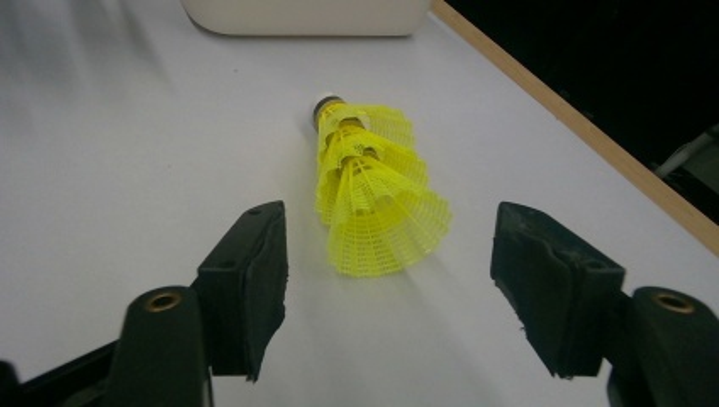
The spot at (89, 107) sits 8.8 inches from the camera.
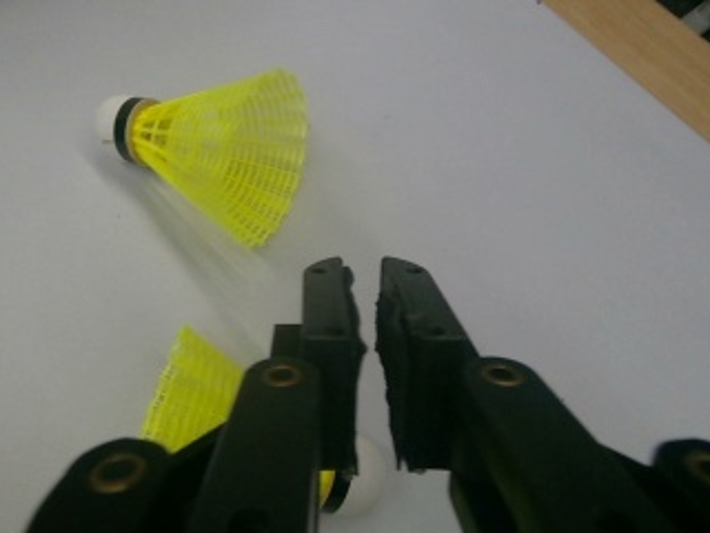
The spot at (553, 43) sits 10.6 inches from the camera.
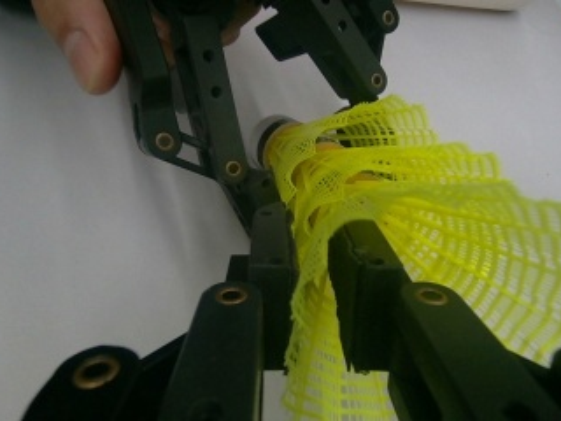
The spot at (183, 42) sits 4.3 inches from the camera.
